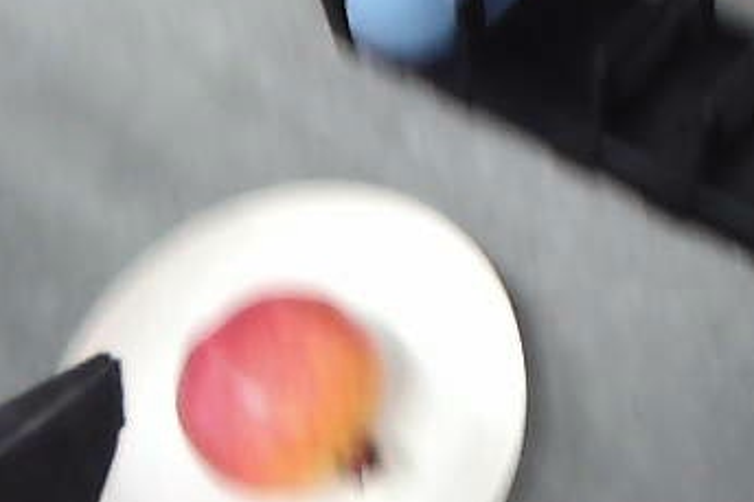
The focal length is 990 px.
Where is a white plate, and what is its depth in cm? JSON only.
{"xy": [439, 325], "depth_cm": 44.2}
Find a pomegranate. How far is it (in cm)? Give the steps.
Pixel: (279, 391)
Opposite edges: (178, 393), (382, 393)
Apparent size = 382 - 178 = 204 px
True size ≈ 7.3 cm
Distance from the camera = focal length * true size / apparent size = 990 * 7.3 / 204 = 35.4 cm
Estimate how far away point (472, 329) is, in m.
0.434
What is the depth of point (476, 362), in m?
0.424
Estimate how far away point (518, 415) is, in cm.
39.9
